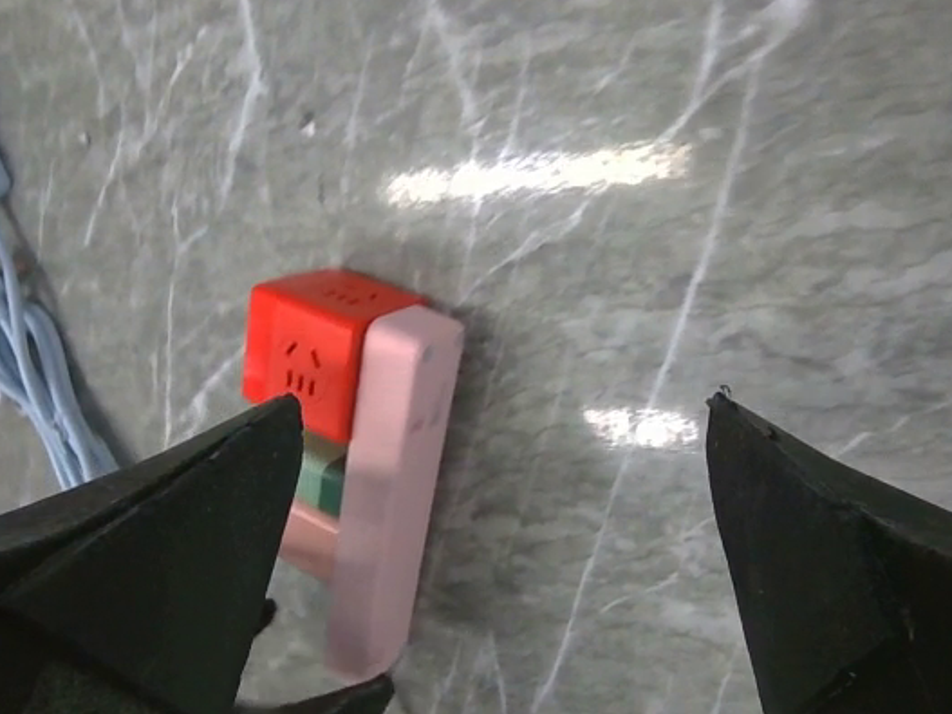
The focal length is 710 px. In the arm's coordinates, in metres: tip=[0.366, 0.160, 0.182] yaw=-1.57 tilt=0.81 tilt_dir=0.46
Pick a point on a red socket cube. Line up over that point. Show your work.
Red socket cube: at (311, 360)
Where the gripper would land: (689, 309)
Gap right in the image ≈ -0.148 m
Gap up in the image ≈ -0.022 m
Image right, in the arm's axes = (cos(yaw), sin(yaw)) = (cos(-1.57), sin(-1.57)) = (0.001, -1.000)
Image up, in the arm's axes = (-sin(yaw), cos(yaw)) = (1.000, 0.001)
Move = gap right · image right + gap up · image up = -0.148 · (0.001, -1.000) + (-0.022) · (1.000, 0.001) = (-0.022, 0.148) m
Target = tip + move = (0.366, 0.160) + (-0.022, 0.148) = (0.344, 0.308) m
Length of the move = √((-0.022)² + 0.148²) = 0.150 m
Lined up already (within 0.02 m)? 0.150 ≥ 0.02, so no
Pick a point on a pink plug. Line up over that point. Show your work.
Pink plug: at (385, 496)
Where the gripper would land: (689, 309)
Gap right in the image ≈ -0.122 m
Gap up in the image ≈ -0.086 m
Image right, in the arm's axes = (cos(yaw), sin(yaw)) = (cos(-1.57), sin(-1.57)) = (0.001, -1.000)
Image up, in the arm's axes = (-sin(yaw), cos(yaw)) = (1.000, 0.001)
Move = gap right · image right + gap up · image up = -0.122 · (0.001, -1.000) + (-0.086) · (1.000, 0.001) = (-0.086, 0.122) m
Target = tip + move = (0.366, 0.160) + (-0.086, 0.122) = (0.280, 0.282) m
Length of the move = √((-0.086)² + 0.122²) = 0.149 m
Lined up already (within 0.02 m)? 0.149 ≥ 0.02, so no
